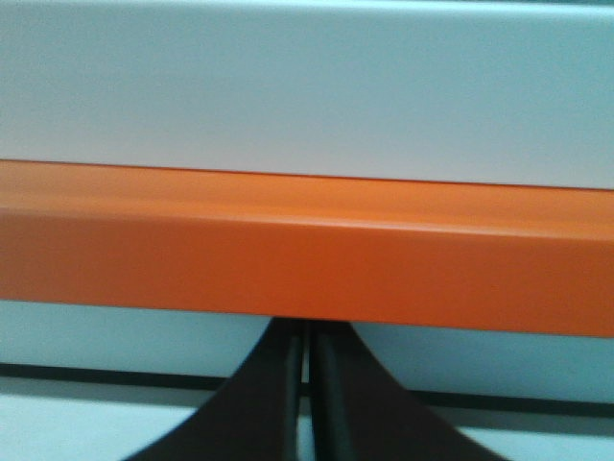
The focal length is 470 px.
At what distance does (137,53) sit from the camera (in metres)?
0.09

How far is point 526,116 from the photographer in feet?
0.30

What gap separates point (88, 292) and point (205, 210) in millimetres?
28

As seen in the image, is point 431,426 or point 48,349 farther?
point 48,349

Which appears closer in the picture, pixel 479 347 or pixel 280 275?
pixel 280 275

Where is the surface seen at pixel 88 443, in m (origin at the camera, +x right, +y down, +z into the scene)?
(-0.064, 0.066, 0.137)

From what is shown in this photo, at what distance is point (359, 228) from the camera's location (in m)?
0.08

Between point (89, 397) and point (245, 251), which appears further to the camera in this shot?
point (89, 397)

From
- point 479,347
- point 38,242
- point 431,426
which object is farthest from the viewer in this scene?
point 479,347

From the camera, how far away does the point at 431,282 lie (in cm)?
8.5

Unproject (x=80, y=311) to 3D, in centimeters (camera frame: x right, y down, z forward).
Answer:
(-6.7, 2.8, 13.8)

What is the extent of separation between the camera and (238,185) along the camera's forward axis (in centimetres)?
9.8

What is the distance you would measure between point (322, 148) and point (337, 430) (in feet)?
0.18

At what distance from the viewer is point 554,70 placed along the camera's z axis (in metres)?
0.09

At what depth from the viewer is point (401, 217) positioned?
0.282 ft

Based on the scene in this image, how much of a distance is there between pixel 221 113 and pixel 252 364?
0.05 meters

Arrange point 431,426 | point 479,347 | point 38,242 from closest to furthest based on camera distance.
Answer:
point 431,426 < point 38,242 < point 479,347

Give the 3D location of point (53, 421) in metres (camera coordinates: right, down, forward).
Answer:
(-0.076, 0.061, 0.140)

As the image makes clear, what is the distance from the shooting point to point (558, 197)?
96 millimetres

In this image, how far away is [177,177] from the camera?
102mm

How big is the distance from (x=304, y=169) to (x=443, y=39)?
3.7 centimetres

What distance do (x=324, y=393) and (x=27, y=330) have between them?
0.347ft

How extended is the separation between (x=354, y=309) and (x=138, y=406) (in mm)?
93
